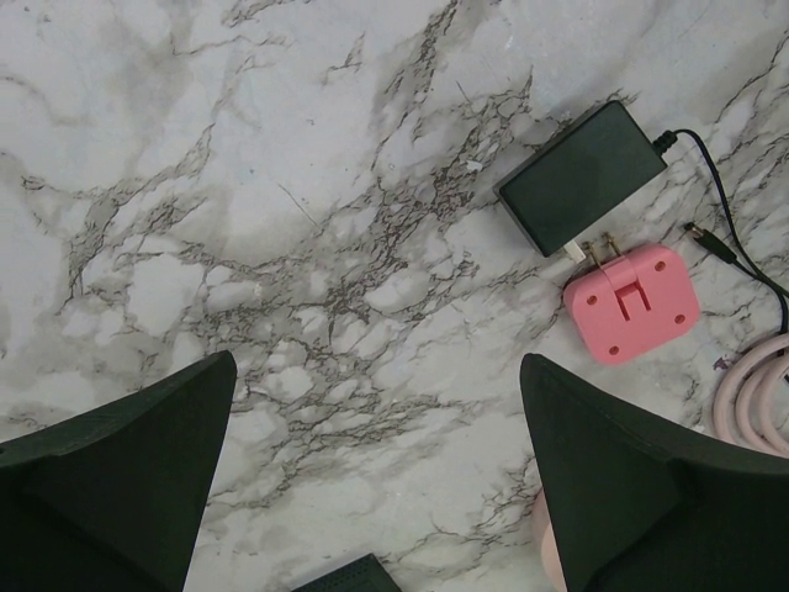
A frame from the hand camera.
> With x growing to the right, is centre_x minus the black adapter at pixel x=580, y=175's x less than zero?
yes
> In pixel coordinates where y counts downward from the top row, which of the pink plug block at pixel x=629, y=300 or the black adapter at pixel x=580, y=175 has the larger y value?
the pink plug block
